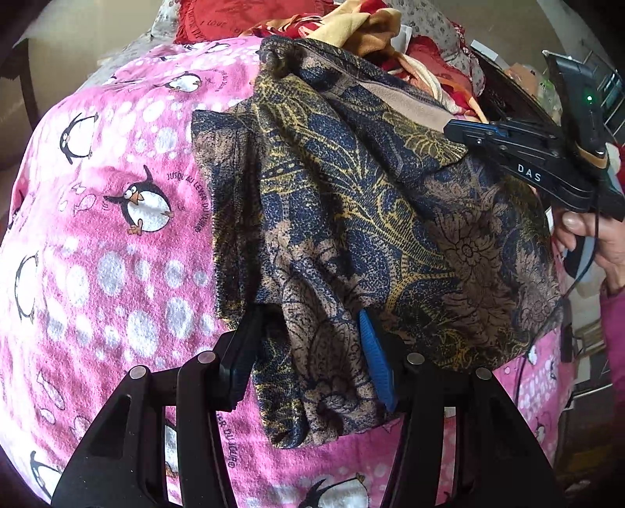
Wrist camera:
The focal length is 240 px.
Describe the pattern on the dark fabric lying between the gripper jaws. Floral and paisley-like, in gold and tan
Depth reading at the spot at (388, 138)? Reply in plain English. It's roughly 17.2 cm from the lens.
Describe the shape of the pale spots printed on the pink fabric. The pale spots are round to oval.
Depth estimate for the pink penguin blanket at (116, 254), please. Reply in plain English. Its depth is about 10.4 cm.
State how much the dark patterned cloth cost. Can't tell from the photo
Checking: how far is the spot at (471, 93) from the spot at (315, 444)? Reply in plain English. Looks like 112.4 cm.
Please estimate how far the spot at (440, 181) lies from the pink penguin blanket at (116, 254). Reply in plain English. Straight line: 25.3 cm.
